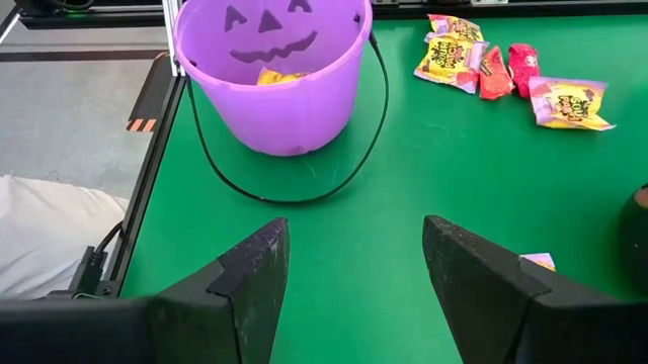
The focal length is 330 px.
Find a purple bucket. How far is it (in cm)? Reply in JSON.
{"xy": [291, 35], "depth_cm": 39.1}
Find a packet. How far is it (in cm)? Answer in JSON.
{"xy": [565, 99], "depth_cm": 37.3}
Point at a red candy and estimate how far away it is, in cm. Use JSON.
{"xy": [522, 54], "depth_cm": 40.7}
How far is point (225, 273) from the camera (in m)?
0.068
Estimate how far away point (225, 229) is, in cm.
33.7
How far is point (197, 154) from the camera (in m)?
0.384
